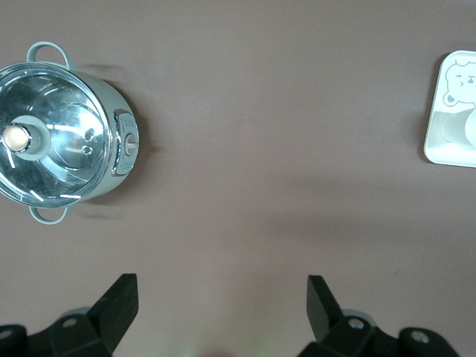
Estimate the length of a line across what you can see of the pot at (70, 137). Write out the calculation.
Real span ~ 25.8 cm
Opposite edges: (6, 195), (98, 79)
Span in the image = sqrt((98 - 6)**2 + (195 - 79)**2) = 148 px
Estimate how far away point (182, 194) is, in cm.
62.4
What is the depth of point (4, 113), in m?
0.503
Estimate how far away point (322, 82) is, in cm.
58.1
